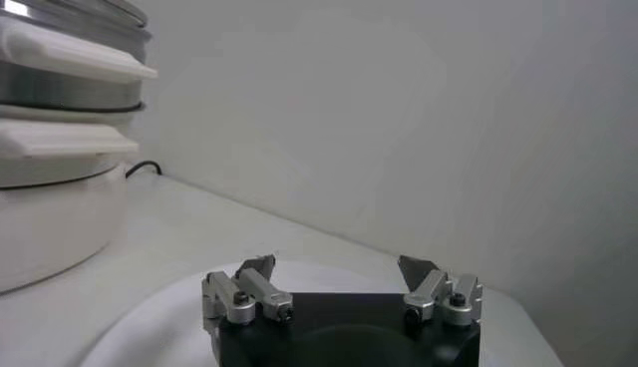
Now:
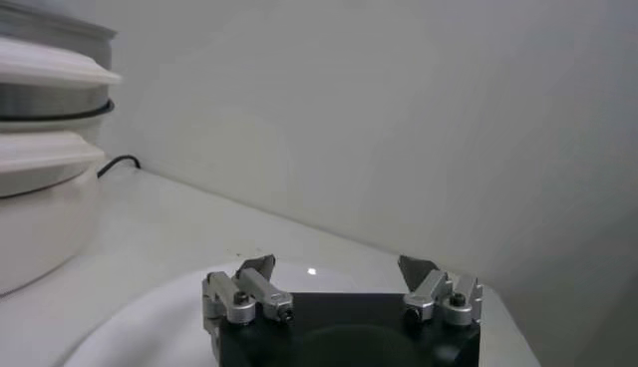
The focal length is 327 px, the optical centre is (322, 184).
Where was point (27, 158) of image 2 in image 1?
[68, 143]
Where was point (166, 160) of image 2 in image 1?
[187, 166]
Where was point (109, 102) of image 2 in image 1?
[140, 103]
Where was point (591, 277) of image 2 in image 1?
[623, 292]
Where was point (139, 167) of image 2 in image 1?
[160, 173]
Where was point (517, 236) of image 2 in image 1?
[542, 247]
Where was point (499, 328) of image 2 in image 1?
[527, 341]
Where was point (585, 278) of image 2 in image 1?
[616, 293]
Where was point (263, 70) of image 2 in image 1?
[285, 78]
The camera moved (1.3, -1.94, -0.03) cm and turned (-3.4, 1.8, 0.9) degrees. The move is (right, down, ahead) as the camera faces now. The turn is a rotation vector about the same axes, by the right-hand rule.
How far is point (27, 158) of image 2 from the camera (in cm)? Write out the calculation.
Match in image 1: (68, 143)
Lens distortion: small
With the camera's turn undone = (68, 143) rotated by (3.4, -1.8, -0.9) degrees = (48, 126)
Disparity in y = 126 - 158 = -32 px
Pixels from centre = 126 - 184 = -58 px
Depth = (focal length * move down - pixels from centre * move ahead) / disparity = (327 * (-1.94) - (-58) * (-0.03)) / (-32) = (-634.38 - 1.74) / (-32) = -636.12 / (-32) = 19.9 cm
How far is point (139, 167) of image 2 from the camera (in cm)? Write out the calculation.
Match in image 1: (160, 173)
Lens distortion: small
With the camera's turn undone = (160, 173) rotated by (3.4, -1.8, -0.9) degrees = (146, 156)
Disparity in y = 156 - 167 = -11 px
Pixels from centre = 156 - 184 = -28 px
Depth = (focal length * move down - pixels from centre * move ahead) / disparity = (327 * (-1.94) - (-28) * (-0.03)) / (-11) = (-634.38 - 0.84) / (-11) = -635.22 / (-11) = 57.7 cm
